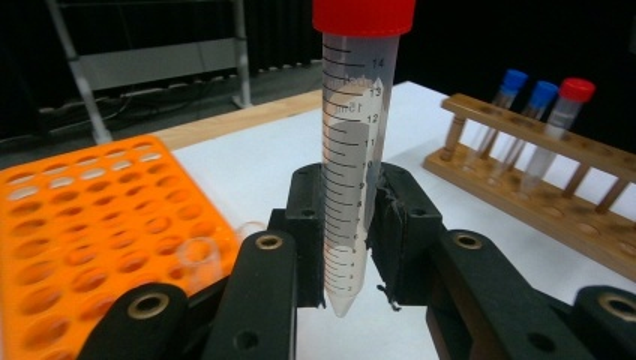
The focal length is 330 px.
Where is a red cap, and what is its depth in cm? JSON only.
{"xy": [347, 18], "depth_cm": 5.8}
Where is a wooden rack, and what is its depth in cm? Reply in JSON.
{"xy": [579, 221], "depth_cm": 30.3}
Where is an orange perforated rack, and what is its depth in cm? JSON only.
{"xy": [104, 204], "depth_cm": 23.6}
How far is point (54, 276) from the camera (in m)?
0.18
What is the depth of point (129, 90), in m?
1.89
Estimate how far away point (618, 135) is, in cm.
76.2
